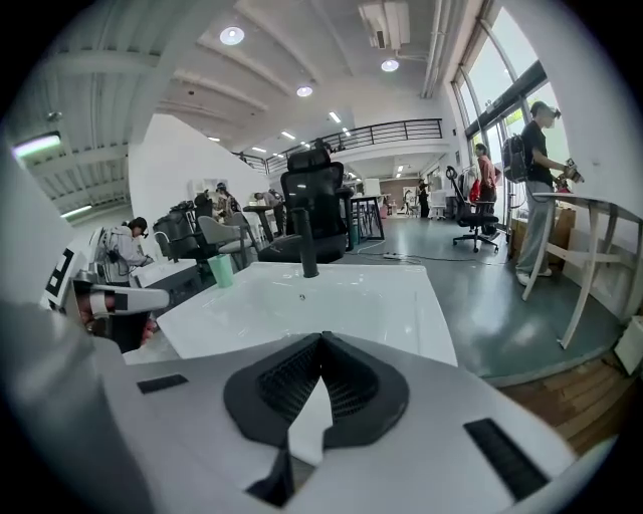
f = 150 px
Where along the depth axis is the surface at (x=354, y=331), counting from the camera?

216mm

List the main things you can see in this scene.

I can see a white sink with a dark faucet, a green cup, office chairs, tables, several people, large windows, ceiling lights and an upper-level railing.

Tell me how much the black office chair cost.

I can't tell the chair's price from the photo.

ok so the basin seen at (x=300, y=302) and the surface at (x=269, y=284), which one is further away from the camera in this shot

The surface at (x=269, y=284)

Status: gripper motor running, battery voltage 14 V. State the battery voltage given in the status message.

14 V

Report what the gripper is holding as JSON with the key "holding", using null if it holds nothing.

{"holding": null}

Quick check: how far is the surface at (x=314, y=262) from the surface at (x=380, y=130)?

5941mm

